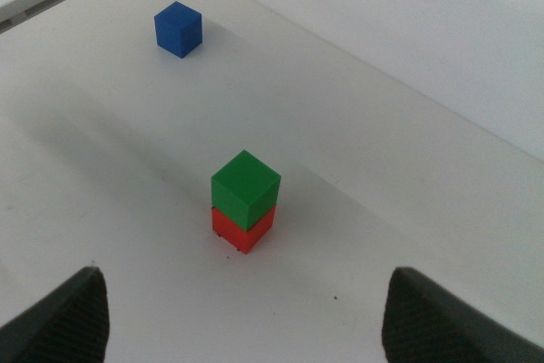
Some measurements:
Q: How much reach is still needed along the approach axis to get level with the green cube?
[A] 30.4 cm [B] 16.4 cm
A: A
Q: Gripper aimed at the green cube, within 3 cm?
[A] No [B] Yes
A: A
